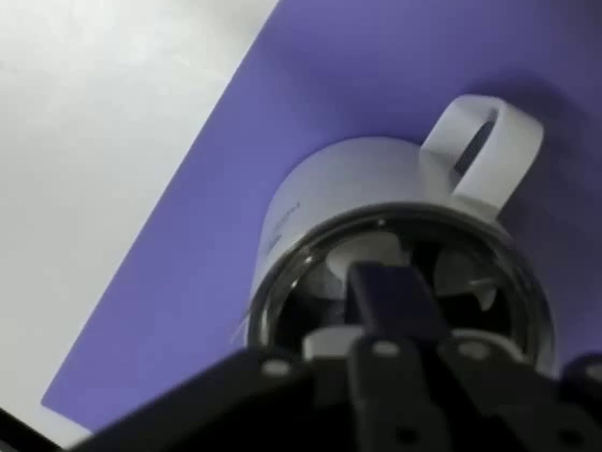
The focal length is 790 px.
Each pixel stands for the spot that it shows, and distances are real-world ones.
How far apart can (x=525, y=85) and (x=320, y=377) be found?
0.656 feet

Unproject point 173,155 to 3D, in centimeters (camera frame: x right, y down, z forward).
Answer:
(-5.0, -2.8, 30.8)

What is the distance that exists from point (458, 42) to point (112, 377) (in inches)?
7.74

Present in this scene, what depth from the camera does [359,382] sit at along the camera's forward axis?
0.386ft

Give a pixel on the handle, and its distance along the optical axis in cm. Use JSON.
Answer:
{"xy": [510, 154], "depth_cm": 21.9}

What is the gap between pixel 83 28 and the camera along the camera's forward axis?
294mm

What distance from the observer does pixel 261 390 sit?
11.4 cm

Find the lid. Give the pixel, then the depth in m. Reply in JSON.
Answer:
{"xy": [526, 298], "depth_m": 0.214}

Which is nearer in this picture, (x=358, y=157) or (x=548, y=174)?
(x=358, y=157)

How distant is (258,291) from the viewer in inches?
8.42

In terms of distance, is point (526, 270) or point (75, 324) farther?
point (75, 324)

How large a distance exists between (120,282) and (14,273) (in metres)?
0.046

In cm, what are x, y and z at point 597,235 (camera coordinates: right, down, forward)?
(11.3, 0.4, 31.2)

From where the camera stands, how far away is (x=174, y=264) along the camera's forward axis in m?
0.320

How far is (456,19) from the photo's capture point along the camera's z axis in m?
0.290

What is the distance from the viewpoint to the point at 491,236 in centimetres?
20.9

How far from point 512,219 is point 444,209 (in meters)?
0.112

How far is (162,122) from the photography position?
11.97 inches

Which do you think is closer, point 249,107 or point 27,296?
point 249,107
